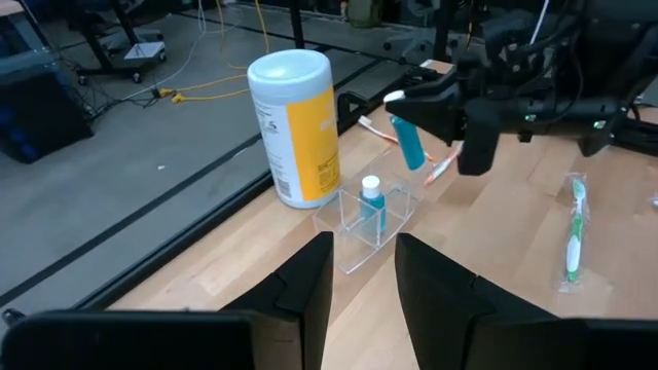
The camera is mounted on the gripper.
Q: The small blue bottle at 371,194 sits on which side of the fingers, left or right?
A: right
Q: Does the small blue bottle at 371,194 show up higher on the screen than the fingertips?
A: yes
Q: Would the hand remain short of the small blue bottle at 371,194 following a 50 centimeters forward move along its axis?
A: no
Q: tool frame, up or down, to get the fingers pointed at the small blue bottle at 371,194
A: down
